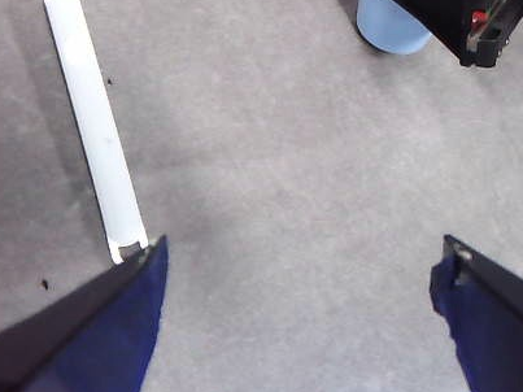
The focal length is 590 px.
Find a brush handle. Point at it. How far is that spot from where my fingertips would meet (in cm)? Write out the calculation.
Where the fingertips would meet: at (304, 257), depth ≈ 13.3 cm
Brush handle: at (88, 99), depth ≈ 32.6 cm
Forward = object depth − fingertip depth = 32.6 − 13.3 = 19.3 cm
Right of the fingertips ≈ -11.9 cm
Down from the fingertips ≈ -4.8 cm
Distance = √(forward² + right² + down²) = √(19.3² + (-11.9)² + (-4.8)²) = 23.2 cm
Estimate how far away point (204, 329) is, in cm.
30.6
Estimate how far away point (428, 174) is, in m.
0.405
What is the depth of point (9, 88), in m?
0.320
